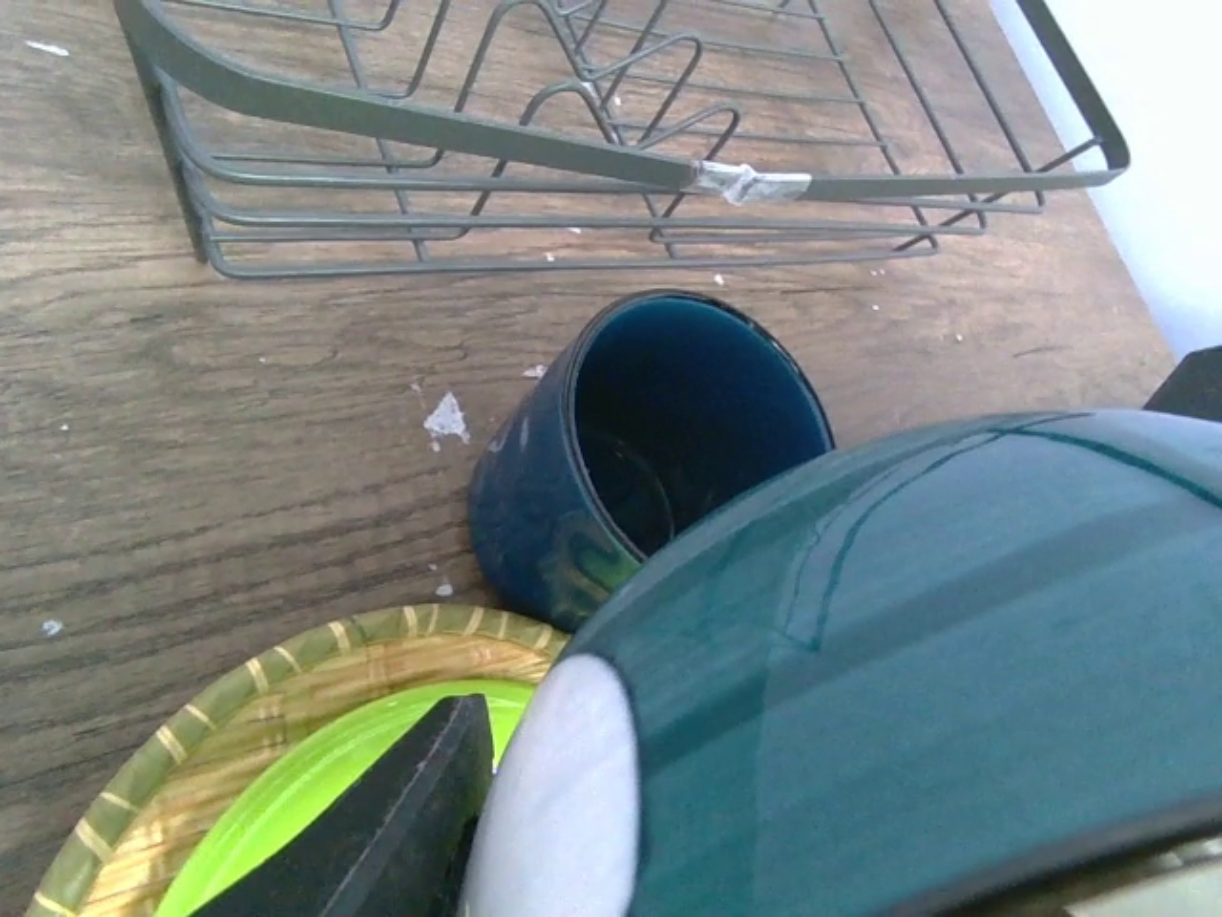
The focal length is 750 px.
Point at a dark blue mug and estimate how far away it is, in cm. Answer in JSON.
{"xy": [676, 405], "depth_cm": 25.1}
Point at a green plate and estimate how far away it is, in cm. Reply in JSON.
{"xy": [291, 793], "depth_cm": 17.1}
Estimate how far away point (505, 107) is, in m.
0.32
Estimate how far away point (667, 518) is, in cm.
27.3
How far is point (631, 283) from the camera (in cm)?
32.2
